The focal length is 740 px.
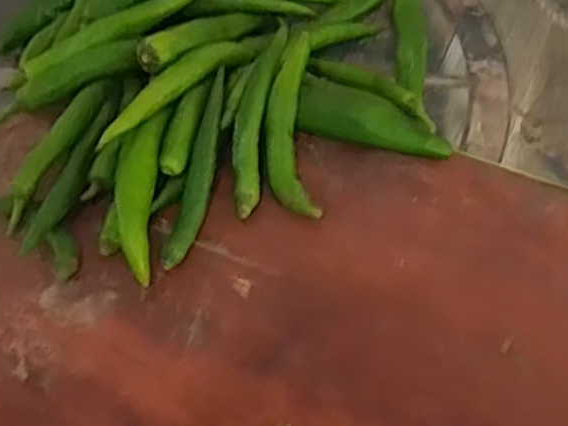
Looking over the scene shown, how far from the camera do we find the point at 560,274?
0.430m

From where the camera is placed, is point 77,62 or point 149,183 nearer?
point 149,183

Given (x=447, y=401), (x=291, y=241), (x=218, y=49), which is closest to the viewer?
(x=447, y=401)

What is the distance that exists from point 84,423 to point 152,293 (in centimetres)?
8.5

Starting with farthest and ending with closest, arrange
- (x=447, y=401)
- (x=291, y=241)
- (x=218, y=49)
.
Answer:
(x=218, y=49) → (x=291, y=241) → (x=447, y=401)

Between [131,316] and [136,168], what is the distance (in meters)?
0.093

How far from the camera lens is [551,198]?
1.506 ft

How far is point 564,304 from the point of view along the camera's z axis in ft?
1.376

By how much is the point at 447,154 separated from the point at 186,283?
18.9cm

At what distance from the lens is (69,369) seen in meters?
0.442

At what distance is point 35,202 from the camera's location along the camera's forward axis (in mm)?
493

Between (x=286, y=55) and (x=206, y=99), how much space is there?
0.062 m

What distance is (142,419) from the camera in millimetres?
419

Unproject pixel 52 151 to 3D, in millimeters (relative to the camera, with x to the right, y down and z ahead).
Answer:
(-154, -41, 497)

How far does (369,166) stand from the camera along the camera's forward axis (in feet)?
1.612

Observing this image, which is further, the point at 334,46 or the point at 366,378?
the point at 334,46

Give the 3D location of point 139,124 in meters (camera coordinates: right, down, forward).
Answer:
(-0.095, -0.058, 0.488)

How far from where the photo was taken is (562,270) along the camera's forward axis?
0.431m

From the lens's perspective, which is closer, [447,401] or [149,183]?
[447,401]

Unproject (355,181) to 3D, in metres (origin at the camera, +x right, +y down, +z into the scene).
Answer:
(0.047, -0.021, 0.485)

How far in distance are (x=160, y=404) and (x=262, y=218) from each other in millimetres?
132

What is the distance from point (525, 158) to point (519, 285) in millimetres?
106

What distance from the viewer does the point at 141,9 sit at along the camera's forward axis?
1.825ft
